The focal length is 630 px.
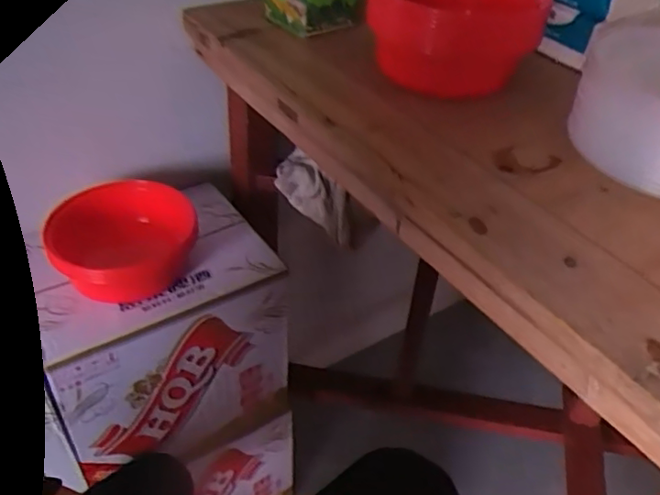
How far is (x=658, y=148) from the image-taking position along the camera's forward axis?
48.7cm

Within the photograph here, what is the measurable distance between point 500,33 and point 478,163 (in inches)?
5.90

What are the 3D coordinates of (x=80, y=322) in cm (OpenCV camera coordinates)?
(-28.2, 8.4, 70.7)

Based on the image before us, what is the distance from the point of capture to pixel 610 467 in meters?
1.063

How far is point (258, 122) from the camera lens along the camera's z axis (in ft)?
2.818

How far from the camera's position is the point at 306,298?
138.2 centimetres

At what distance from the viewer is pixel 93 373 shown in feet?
2.303

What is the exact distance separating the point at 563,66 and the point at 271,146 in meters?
0.397

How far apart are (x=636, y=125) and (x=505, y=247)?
0.536ft

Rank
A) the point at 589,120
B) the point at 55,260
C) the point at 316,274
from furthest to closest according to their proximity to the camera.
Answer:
the point at 316,274
the point at 55,260
the point at 589,120

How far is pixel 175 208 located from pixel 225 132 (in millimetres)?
141

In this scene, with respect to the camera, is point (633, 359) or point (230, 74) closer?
point (633, 359)

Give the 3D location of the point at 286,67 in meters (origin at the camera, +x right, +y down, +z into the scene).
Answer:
(-0.045, -0.187, 0.651)

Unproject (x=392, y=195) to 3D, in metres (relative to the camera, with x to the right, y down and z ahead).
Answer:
(0.051, -0.042, 0.509)

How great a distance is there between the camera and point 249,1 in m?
0.771

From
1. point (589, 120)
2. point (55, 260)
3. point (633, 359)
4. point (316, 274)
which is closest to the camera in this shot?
point (633, 359)

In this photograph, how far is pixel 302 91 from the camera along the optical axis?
609mm

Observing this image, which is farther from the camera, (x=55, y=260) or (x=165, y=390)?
(x=165, y=390)

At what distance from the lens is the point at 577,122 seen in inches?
21.60

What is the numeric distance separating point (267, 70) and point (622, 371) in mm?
441

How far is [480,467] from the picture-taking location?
1127mm

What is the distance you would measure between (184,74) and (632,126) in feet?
1.756
